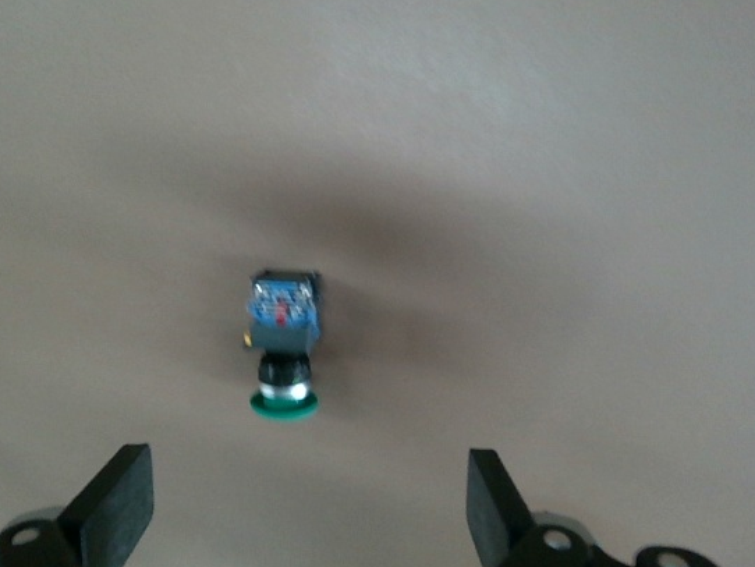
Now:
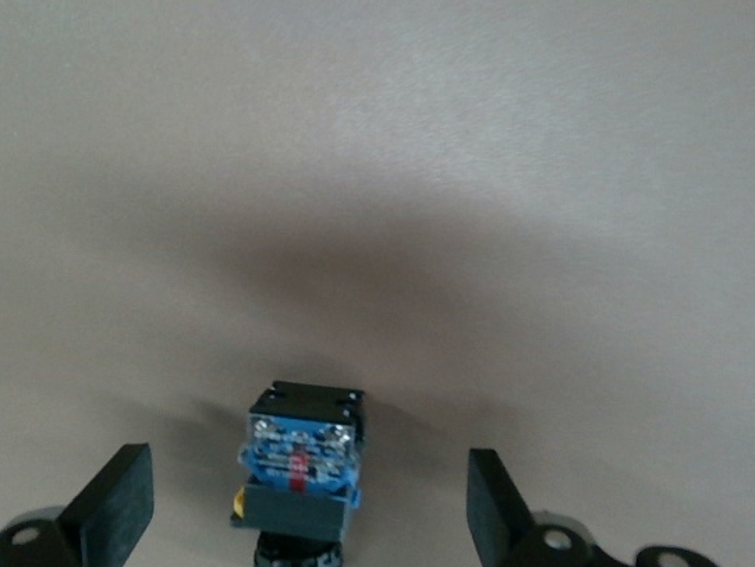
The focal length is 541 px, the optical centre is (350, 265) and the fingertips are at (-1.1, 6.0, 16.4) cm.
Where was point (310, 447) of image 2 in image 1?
[287, 300]
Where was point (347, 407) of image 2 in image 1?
[308, 278]
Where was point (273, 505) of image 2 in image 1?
[267, 334]
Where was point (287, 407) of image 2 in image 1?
[273, 277]
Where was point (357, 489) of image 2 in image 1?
[315, 324]
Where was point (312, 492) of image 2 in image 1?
[290, 326]
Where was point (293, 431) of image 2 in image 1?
[276, 291]
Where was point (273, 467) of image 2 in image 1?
[266, 313]
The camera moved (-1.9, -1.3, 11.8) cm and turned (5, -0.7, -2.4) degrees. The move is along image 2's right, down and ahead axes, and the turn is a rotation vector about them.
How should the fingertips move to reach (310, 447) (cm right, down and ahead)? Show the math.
In image 1: (287, 300)
Lens distortion: small
Without the rotation = (287, 300) rotated by (-5, 0.7, 2.4) degrees = (291, 345)
Parallax in y = 345 − 447 = -102 px
Pixels from centre = 345 − 265 = 80 px
Depth = (focal length × move down − pixels from centre × move ahead) ÷ parallax = (541 × (-1.3) − 80 × 11.8) ÷ (-102) = (-703.3 − 944) ÷ (-102) = -1647.3 ÷ (-102) = 16.1 cm
Right of the camera = (x − centre x) × depth ÷ focal length = (310 − 350) × 16.1 ÷ 541 = -1.2 cm
Down from the camera = (y − centre y) × depth ÷ focal length = (447 − 265) × 16.1 ÷ 541 = 5.4 cm
From the fingertips = (right, down, depth) − fingertips = (-1.2, 5.4, 16.1) − (-1.1, 6.0, 16.4) = (-0.1, -0.6, -0.3) cm
Is that point where the fingertips would close? yes
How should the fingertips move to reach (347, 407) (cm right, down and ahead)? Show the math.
In image 1: (308, 278)
Lens distortion: small
Without the rotation = (308, 278) rotated by (-5, 0.7, 2.4) degrees = (313, 324)
Parallax in y = 324 − 407 = -83 px
Pixels from centre = 324 − 265 = 59 px
Depth = (focal length × move down − pixels from centre × move ahead) ÷ parallax = (541 × (-1.3) − 59 × 11.8) ÷ (-83) = (-703.3 − 696.2) ÷ (-83) = -1399.5 ÷ (-83) = 16.9 cm
Right of the camera = (x − centre x) × depth ÷ focal length = (347 − 350) × 16.9 ÷ 541 = -0.1 cm
Down from the camera = (y − centre y) × depth ÷ focal length = (407 − 265) × 16.9 ÷ 541 = 4.4 cm
From the fingertips = (right, down, depth) − fingertips = (-0.1, 4.4, 16.9) − (-1.1, 6.0, 16.4) = (1.0, -1.6, 0.5) cm
Is that point where the fingertips would close? maybe
